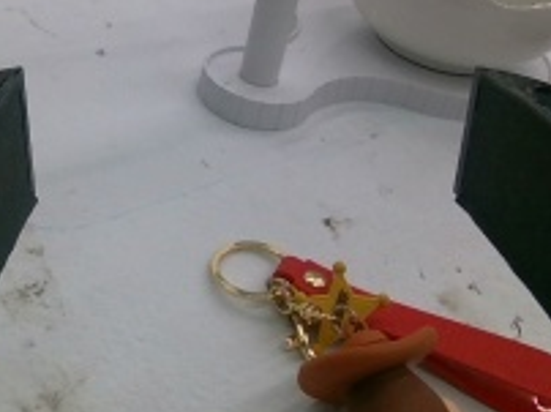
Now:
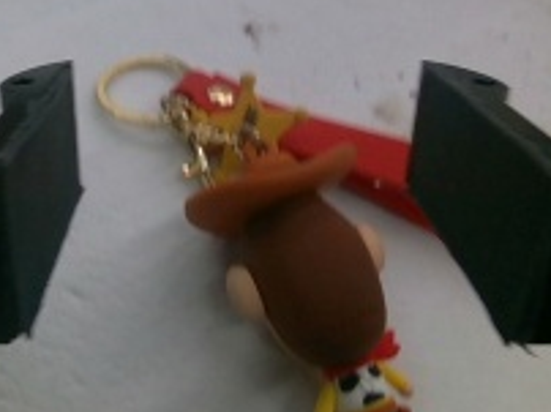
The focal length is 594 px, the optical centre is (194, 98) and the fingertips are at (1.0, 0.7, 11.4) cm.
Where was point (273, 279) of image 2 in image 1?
out of view
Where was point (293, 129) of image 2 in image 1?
[379, 312]
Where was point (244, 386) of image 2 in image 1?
out of view
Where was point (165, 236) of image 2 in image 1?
[275, 398]
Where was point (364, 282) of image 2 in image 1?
out of view
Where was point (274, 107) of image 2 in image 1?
[361, 292]
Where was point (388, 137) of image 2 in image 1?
[461, 324]
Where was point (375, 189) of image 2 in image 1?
[453, 370]
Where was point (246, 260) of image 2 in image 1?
out of view
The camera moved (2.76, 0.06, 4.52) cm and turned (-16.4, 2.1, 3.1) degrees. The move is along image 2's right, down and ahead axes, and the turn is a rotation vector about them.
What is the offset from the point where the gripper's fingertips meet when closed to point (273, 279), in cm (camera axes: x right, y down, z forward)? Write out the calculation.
Same point in image 1: out of view, so can't triangulate
Depth ≈ 12.1 cm
Right of the camera = (x - centre x) * depth / focal length = (273 - 194) * 12.1 / 594 = 1.6 cm
Down from the camera = (y - centre y) * depth / focal length = (279 - 98) * 12.1 / 594 = 3.7 cm
From the fingertips = (right, down, depth) - fingertips = (1.6, 3.7, 12.1) - (1.0, 0.7, 11.4) = (0.6, 3.0, 0.7) cm
Between the fingers? no
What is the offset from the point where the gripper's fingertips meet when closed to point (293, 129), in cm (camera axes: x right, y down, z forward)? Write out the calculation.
Same point in image 1: (379, 312)
Lens distortion: small
Corrected for the turn = (379, 312) rotated by (16.4, -2.1, -3.1) degrees = (352, 123)
Disparity in x = 352 - 293 = 59 px
Pixels from centre = 352 - 194 = 158 px
Depth = (focal length * move right - pixels from centre * move ahead) / disparity = (594 * 2.76 - 158 * 4.52) / 59 = (1639.44 - 714.16) / 59 = 925.28 / 59 = 15.7 cm
Right of the camera = (x - centre x) * depth / focal length = (293 - 194) * 15.7 / 594 = 2.6 cm
Down from the camera = (y - centre y) * depth / focal length = (129 - 98) * 15.7 / 594 = 0.8 cm
From the fingertips = (right, down, depth) - fingertips = (2.6, 0.8, 15.7) - (1.0, 0.7, 11.4) = (1.6, 0.1, 4.3) cm
Between the fingers? no
